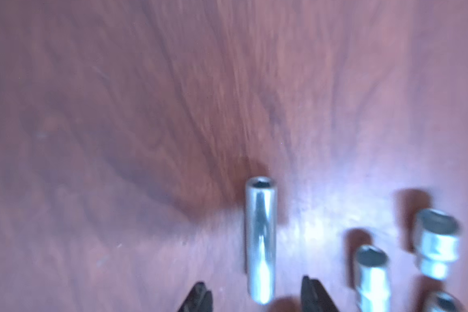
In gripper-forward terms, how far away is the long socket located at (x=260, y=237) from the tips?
0.015 m
